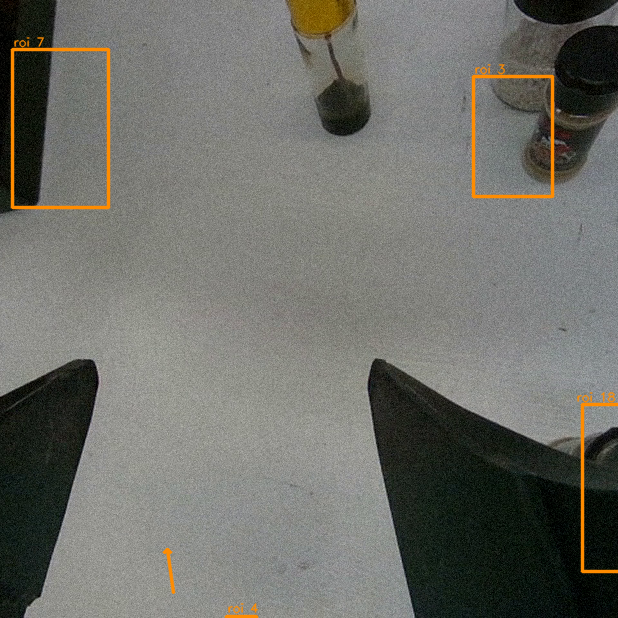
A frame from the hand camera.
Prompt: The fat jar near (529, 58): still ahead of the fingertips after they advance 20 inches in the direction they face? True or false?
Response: False

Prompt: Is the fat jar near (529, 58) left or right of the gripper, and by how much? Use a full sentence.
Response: Lining my fingers up with the fat jar near (529, 58) takes a sideways move of 7.4 inches right.

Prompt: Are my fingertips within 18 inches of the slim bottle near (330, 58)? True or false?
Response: True

